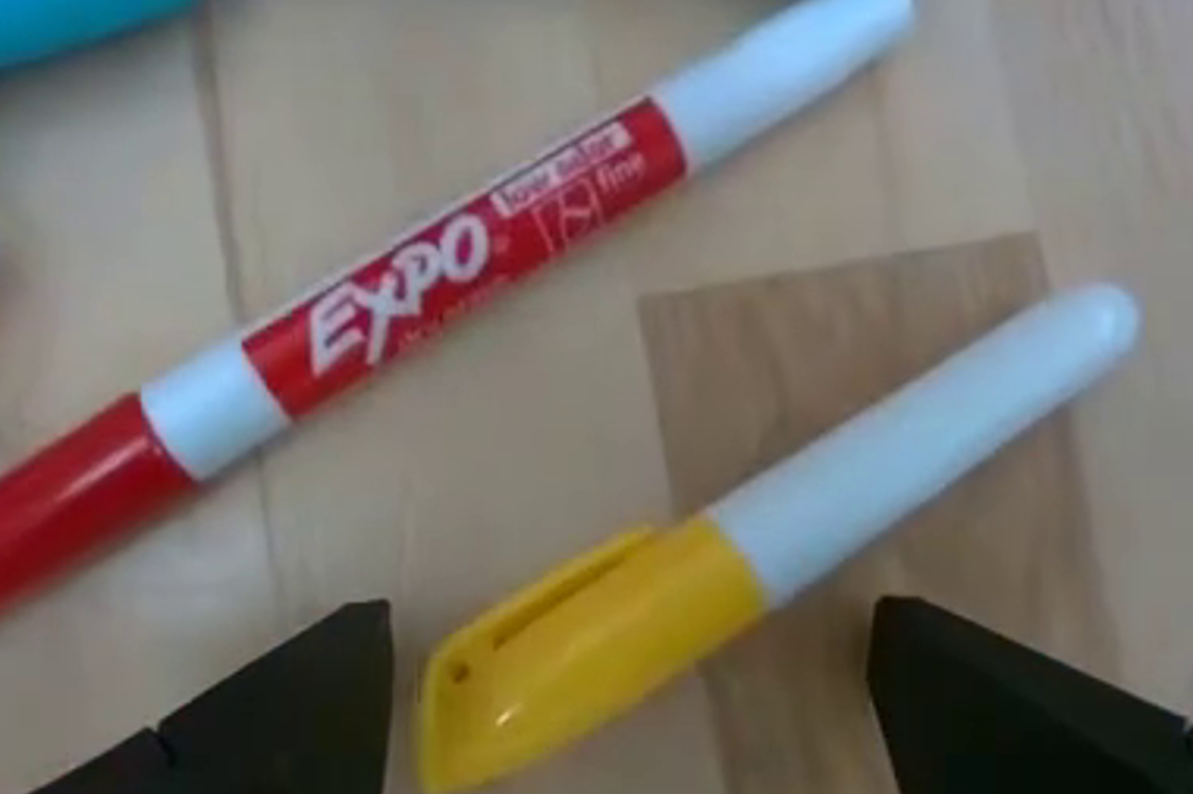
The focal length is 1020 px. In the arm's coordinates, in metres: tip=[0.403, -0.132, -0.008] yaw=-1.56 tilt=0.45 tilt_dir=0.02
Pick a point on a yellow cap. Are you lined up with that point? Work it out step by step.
Yellow cap: pixel (566, 654)
Going straight down, the gripper lands at: (643, 651)
Gap right in the picture ≈ -0.009 m
Gap up in the picture ≈ 0.001 m
Picture right, in the arm's axes = (cos(yaw), sin(yaw)) = (cos(-1.56), sin(-1.56)) = (0.011, -1.000)
Picture up, in the arm's axes = (-sin(yaw), cos(yaw)) = (1.000, 0.011)
Move = gap right * picture right + gap up * picture up = -0.009 * (0.011, -1.000) + 0.001 * (1.000, 0.011) = (0.001, 0.009) m
Goal = tip + move = (0.403, -0.132) + (0.001, 0.009) = (0.404, -0.123) m
Distance to move = sqrt(0.001^2 + 0.009^2) = 0.009 m
Lined up (within 0.02 m)? 0.009 < 0.02, so yes
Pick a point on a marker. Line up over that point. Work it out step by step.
Marker: pixel (177, 431)
Going straight down, the gripper lands at: (643, 651)
Gap right in the picture ≈ -0.047 m
Gap up in the picture ≈ 0.023 m
Picture right, in the arm's axes = (cos(yaw), sin(yaw)) = (cos(-1.56), sin(-1.56)) = (0.011, -1.000)
Picture up, in the arm's axes = (-sin(yaw), cos(yaw)) = (1.000, 0.011)
Move = gap right * picture right + gap up * picture up = -0.047 * (0.011, -1.000) + 0.023 * (1.000, 0.011) = (0.022, 0.047) m
Goal = tip + move = (0.403, -0.132) + (0.022, 0.047) = (0.425, -0.085) m
Distance to move = sqrt(0.022^2 + 0.047^2) = 0.052 m
Lined up already (within 0.02 m)? 0.052 >= 0.02, so no
